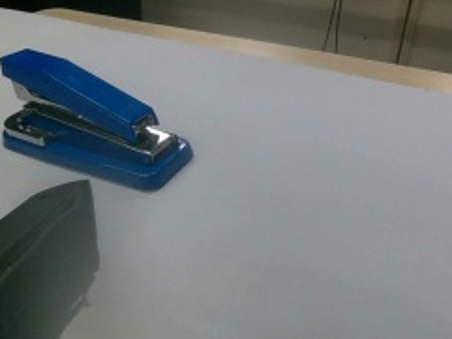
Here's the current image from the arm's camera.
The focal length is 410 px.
Query: For a two-finger grasp, how wide is the blue stapler? Tell me briefly.
Result: The width of the blue stapler is 57 mm.
